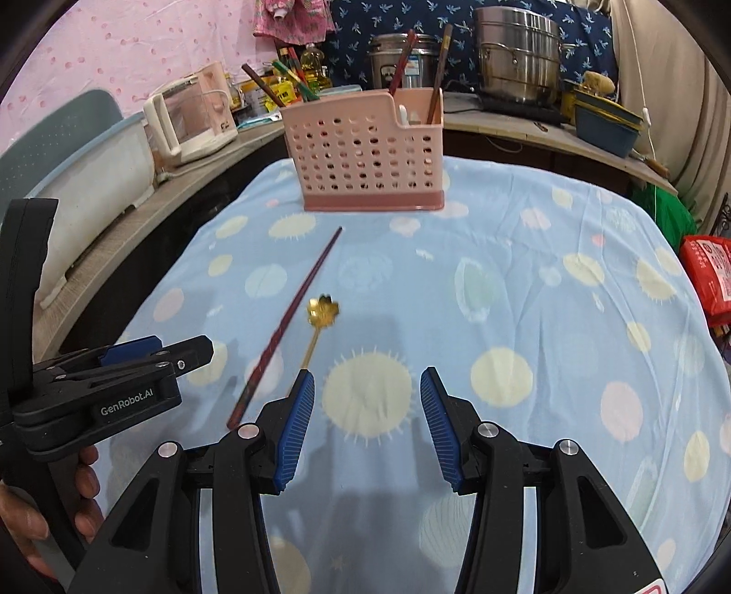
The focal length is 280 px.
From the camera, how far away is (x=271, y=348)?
218 millimetres

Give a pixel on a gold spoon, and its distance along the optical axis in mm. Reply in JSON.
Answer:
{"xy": [320, 320], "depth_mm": 229}

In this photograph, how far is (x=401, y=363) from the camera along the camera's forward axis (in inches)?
7.65

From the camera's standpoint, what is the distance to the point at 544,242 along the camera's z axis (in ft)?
0.847

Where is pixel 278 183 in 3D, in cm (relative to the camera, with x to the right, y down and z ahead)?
(-14.8, -20.7, 42.7)

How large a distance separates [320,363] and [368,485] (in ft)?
0.310

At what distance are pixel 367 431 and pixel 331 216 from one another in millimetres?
261

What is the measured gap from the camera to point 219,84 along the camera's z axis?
491mm

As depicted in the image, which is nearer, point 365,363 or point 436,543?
point 436,543

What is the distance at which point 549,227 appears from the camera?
274mm

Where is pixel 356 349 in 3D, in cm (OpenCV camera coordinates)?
(-0.8, 3.1, 20.7)

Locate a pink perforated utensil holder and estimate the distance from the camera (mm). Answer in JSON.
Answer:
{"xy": [366, 151], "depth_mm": 279}

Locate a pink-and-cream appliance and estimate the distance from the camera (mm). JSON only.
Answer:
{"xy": [192, 119], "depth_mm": 540}

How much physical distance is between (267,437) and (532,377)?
0.172 metres

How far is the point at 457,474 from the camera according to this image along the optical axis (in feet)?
0.216

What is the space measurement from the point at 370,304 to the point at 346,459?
12.6 cm

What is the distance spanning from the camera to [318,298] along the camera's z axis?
0.237 m

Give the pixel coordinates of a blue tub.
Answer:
(603, 124)

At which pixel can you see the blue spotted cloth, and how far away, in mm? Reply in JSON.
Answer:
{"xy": [526, 283], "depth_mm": 224}

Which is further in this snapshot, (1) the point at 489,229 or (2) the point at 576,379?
(1) the point at 489,229

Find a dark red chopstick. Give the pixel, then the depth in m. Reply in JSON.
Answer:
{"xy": [288, 320], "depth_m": 0.235}

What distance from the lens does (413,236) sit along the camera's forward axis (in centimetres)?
28.8

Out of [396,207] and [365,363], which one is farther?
[396,207]
